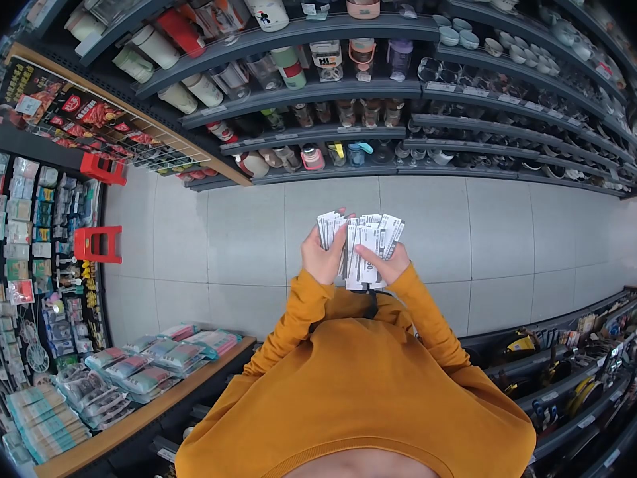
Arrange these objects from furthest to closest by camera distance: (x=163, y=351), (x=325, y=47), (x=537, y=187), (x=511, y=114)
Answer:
(x=537, y=187)
(x=163, y=351)
(x=511, y=114)
(x=325, y=47)

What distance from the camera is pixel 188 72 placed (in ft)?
1.752

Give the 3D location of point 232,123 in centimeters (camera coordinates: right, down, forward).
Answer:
(-37.3, -51.0, 93.8)

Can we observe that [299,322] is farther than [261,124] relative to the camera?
No

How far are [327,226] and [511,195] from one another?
166.8 cm

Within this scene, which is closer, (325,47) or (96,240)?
(325,47)

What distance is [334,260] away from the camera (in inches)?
15.00

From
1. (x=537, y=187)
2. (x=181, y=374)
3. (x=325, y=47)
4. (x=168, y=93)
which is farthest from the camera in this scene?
(x=537, y=187)

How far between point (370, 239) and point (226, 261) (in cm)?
143.9

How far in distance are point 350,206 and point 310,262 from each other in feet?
4.001

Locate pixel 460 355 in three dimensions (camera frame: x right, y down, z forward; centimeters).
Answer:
(26.6, 21.5, 36.1)

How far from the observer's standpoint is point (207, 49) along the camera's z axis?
0.458 m

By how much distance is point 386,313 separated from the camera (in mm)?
545

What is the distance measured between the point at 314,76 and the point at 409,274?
27.08 inches

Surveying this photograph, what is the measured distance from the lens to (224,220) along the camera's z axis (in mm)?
1595

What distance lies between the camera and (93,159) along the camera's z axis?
1.458 metres

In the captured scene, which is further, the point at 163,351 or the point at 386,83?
the point at 163,351

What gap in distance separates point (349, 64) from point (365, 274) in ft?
2.144

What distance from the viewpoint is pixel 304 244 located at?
1.278 feet

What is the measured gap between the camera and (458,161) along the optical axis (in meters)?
1.201

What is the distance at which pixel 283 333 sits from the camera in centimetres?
38.2

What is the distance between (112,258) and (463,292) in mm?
3000

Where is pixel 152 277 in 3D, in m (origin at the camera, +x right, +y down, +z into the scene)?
(-1.453, 0.328, 1.759)
